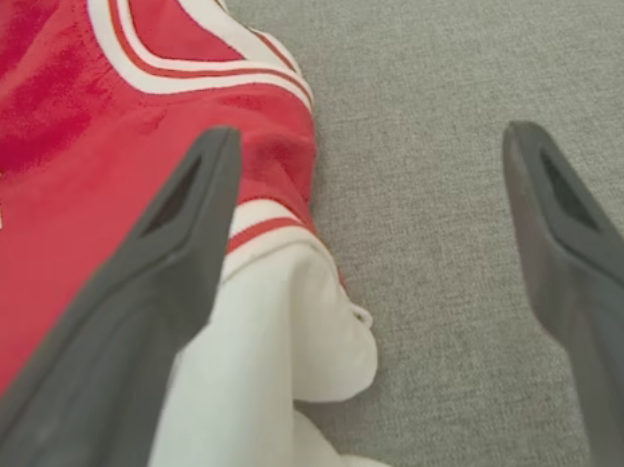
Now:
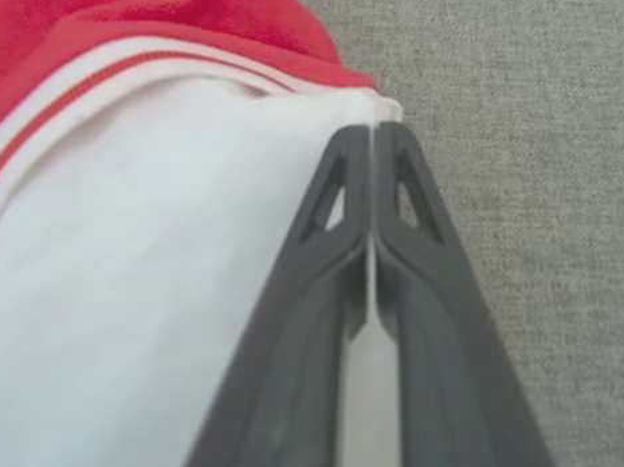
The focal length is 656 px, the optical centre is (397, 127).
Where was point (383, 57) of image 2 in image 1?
[470, 99]
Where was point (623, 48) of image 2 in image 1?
[617, 68]
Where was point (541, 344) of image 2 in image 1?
[611, 219]
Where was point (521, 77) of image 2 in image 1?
[558, 93]
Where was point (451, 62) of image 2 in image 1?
[513, 94]
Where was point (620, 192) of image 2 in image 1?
out of view
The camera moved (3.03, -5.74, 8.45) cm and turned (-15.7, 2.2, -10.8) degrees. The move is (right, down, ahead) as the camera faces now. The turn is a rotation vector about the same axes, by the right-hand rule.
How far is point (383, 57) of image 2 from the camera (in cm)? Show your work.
Match in image 1: (470, 99)
Lens distortion: small
With the camera's turn undone = (470, 99) rotated by (15.7, -2.2, 10.8) degrees = (469, -74)
Disparity in y = -74 - 57 = -131 px
Pixels from centre = -74 - 127 = -201 px
Depth = (focal length * move down - pixels from centre * move ahead) / disparity = (656 * (-5.74) - (-201) * 8.45) / (-131) = (-3765.44 - (-1698.45)) / (-131) = -2066.99 / (-131) = 15.8 cm
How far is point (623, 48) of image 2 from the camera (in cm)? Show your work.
Match in image 1: (617, 68)
Lens distortion: small
With the camera's turn undone = (617, 68) rotated by (15.7, -2.2, 10.8) degrees = (626, -76)
Disparity in y = -76 - 48 = -124 px
Pixels from centre = -76 - 127 = -203 px
Depth = (focal length * move down - pixels from centre * move ahead) / disparity = (656 * (-5.74) - (-203) * 8.45) / (-124) = (-3765.44 - (-1715.35)) / (-124) = -2050.09 / (-124) = 16.5 cm
